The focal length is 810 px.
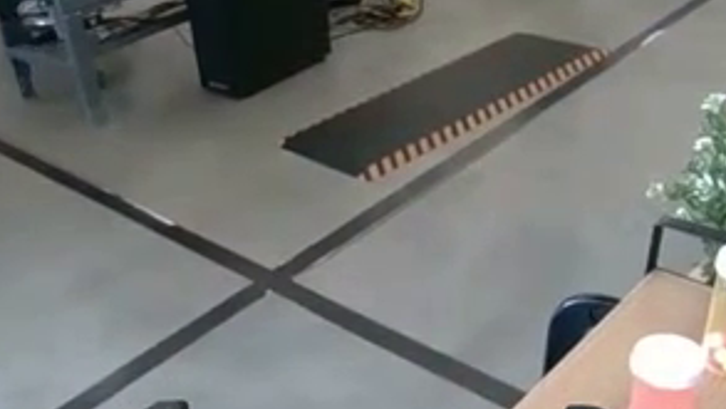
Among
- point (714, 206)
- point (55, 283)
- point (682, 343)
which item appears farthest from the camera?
point (55, 283)

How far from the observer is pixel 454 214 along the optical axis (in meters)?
2.464

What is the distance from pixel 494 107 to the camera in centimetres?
311.3

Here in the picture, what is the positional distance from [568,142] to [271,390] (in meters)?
1.491

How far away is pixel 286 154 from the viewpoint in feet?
9.475

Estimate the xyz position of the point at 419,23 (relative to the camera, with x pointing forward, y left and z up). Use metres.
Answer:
(4.005, -0.264, 0.855)

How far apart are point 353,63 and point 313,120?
59.3 centimetres

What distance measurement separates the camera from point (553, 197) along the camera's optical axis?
98.91 inches

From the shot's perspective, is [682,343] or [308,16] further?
[308,16]

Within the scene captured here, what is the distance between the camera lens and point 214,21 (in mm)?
3318

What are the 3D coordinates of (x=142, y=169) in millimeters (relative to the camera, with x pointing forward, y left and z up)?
(2868, 792, 121)

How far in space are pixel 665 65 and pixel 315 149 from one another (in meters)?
1.477

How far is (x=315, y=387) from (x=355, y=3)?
2.766 metres

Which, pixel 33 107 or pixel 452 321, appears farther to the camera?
pixel 33 107

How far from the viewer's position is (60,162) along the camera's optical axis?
2.977 metres

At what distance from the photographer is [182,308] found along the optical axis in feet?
6.988

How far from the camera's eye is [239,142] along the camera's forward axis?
301.8 centimetres

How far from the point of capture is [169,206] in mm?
2617

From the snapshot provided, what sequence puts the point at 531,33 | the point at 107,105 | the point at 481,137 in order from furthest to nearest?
the point at 531,33 → the point at 107,105 → the point at 481,137

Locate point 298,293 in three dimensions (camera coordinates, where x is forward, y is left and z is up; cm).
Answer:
(215.1, 17.6, -24.2)

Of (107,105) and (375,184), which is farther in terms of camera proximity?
(107,105)

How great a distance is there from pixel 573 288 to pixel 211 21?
1.945m

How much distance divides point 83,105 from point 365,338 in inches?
77.66
